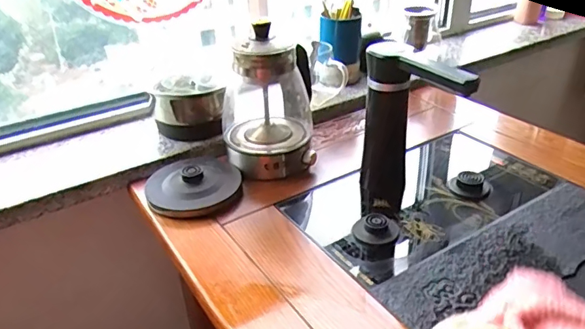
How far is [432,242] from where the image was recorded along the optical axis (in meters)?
0.582

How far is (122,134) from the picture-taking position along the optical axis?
0.812 meters

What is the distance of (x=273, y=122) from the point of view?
0.756m

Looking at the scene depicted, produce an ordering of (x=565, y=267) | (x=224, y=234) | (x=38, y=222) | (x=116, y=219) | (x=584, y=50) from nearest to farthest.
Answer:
(x=565, y=267), (x=224, y=234), (x=38, y=222), (x=116, y=219), (x=584, y=50)

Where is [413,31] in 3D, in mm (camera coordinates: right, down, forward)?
(259, -282, 1036)

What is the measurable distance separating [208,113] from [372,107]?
0.275 meters

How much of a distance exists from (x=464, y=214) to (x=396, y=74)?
20.1 centimetres

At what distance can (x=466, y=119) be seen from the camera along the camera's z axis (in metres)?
1.339

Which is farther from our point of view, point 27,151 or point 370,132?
point 27,151

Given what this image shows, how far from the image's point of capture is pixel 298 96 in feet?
2.245

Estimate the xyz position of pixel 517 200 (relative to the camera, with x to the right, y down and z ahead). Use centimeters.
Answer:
(30.0, 4.9, 65.0)

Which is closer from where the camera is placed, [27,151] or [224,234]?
[224,234]

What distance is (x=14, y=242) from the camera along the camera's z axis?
705 millimetres

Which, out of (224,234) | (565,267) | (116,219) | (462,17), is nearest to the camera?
(565,267)

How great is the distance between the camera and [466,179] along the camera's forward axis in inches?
26.48

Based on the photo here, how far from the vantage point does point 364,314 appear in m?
0.497

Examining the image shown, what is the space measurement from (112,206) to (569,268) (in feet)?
2.071

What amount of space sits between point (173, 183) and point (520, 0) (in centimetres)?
106.4

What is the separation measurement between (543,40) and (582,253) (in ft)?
2.564

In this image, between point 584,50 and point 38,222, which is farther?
point 584,50

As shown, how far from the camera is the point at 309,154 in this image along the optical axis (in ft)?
2.358

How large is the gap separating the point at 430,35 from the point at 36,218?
0.858 m

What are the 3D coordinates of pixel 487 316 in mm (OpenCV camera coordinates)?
(131, 102, 326)
